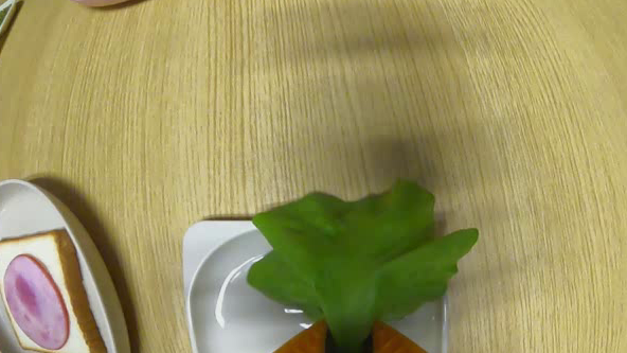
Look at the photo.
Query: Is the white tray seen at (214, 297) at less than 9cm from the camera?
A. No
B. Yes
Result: A
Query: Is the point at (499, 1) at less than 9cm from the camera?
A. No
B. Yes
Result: A
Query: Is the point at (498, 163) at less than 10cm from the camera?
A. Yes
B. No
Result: B
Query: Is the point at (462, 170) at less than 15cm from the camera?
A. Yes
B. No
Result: B
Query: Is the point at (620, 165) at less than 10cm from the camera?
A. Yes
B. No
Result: B
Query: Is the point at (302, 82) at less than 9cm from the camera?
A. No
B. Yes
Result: A
